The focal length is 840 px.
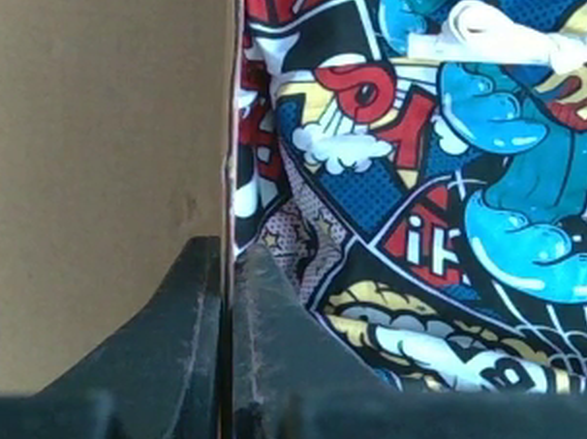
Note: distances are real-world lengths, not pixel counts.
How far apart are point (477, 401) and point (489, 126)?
449 millimetres

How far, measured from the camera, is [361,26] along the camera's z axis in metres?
0.48

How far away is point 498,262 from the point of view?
1.406ft

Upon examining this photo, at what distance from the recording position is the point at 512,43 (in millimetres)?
408

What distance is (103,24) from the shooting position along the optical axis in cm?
17.4

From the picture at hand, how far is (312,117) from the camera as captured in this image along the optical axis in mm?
493

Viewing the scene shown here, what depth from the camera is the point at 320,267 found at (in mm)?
502

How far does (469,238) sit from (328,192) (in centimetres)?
8.7

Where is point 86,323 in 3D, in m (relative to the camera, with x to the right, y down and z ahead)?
(-0.045, 0.023, 0.182)

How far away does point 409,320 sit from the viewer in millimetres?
479

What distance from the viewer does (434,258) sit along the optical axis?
1.462 ft

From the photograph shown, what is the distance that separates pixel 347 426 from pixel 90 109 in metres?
0.15

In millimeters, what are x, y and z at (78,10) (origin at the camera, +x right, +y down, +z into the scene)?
(-46, -45, 174)

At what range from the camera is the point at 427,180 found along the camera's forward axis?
0.45m

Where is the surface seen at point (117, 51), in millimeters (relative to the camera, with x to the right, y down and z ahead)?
(-38, -36, 175)
